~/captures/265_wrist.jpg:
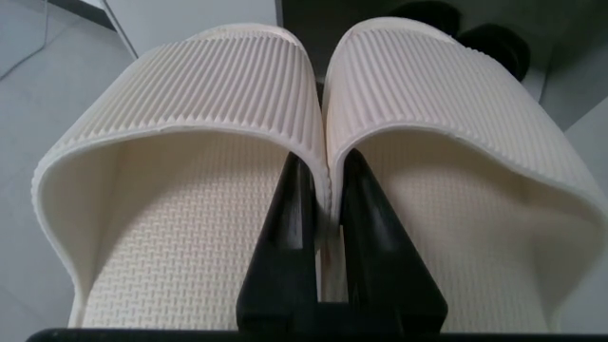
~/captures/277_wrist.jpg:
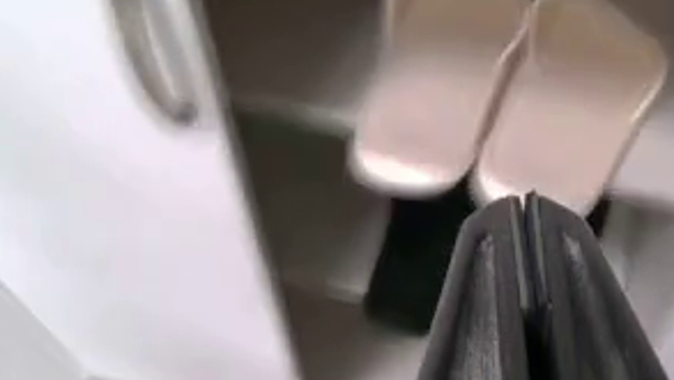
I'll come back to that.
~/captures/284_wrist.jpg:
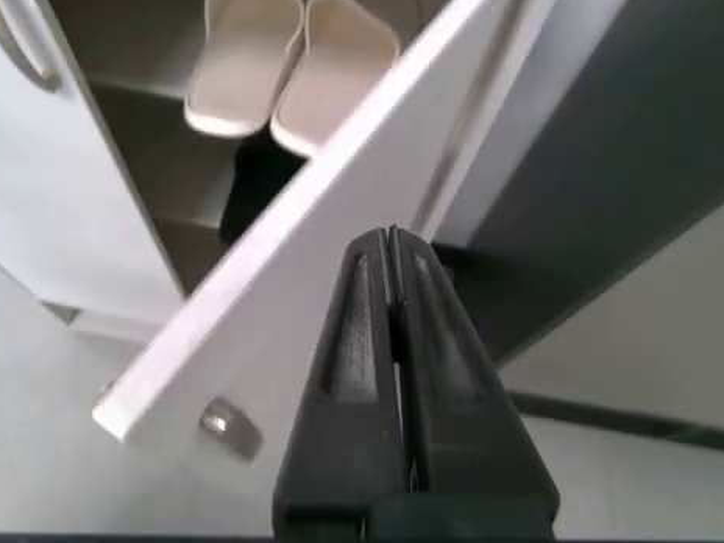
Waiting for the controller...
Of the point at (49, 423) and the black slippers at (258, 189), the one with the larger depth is the point at (49, 423).
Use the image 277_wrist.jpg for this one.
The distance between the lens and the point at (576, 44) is 43.8 cm.
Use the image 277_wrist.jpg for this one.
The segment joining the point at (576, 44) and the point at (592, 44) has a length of 0.9 cm.
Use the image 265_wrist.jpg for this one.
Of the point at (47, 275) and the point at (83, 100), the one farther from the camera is the point at (83, 100).
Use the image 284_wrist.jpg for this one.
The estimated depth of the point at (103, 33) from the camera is 47.7 cm.
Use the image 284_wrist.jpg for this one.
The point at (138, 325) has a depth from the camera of 87.4 cm.
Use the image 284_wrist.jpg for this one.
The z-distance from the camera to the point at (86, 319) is 89.1 cm.
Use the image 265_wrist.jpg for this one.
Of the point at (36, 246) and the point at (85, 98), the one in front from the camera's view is the point at (36, 246).
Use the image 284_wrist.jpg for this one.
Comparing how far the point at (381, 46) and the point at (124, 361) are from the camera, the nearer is the point at (381, 46).
